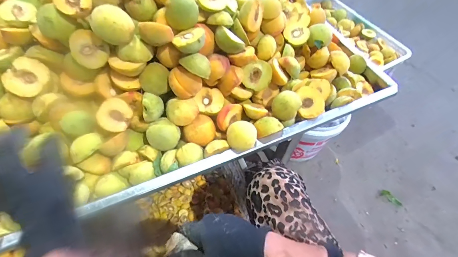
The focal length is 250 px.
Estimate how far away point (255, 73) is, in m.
0.517
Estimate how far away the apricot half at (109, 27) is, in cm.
40.4
